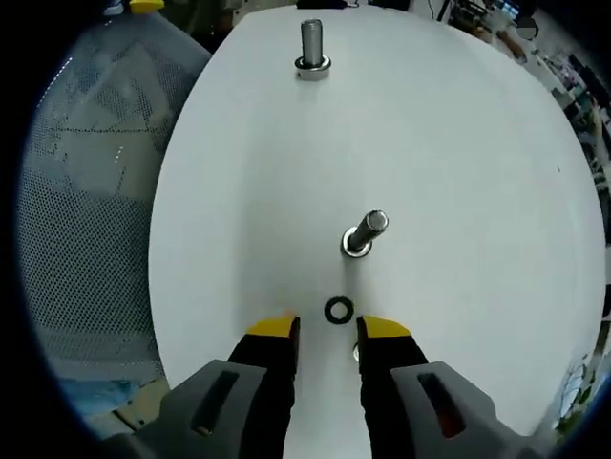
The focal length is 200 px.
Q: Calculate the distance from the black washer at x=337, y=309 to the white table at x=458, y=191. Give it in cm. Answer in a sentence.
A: Measured point to point, the black washer at x=337, y=309 and the white table at x=458, y=191 are 14.7 cm apart.
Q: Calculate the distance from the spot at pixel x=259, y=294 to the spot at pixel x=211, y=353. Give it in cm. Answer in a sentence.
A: Measured point to point, the spot at pixel x=259, y=294 and the spot at pixel x=211, y=353 are 7.0 cm apart.
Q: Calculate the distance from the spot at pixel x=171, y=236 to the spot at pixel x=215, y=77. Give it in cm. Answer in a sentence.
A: Measured point to point, the spot at pixel x=171, y=236 and the spot at pixel x=215, y=77 are 21.3 cm apart.
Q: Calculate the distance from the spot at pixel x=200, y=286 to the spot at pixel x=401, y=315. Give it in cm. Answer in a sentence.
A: Measured point to point, the spot at pixel x=200, y=286 and the spot at pixel x=401, y=315 are 15.3 cm apart.
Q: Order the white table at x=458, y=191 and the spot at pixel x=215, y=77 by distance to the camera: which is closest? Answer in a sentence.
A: Of the white table at x=458, y=191 and the spot at pixel x=215, y=77, the one in front from the camera's view is the white table at x=458, y=191.
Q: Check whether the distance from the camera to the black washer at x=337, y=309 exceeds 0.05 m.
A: yes
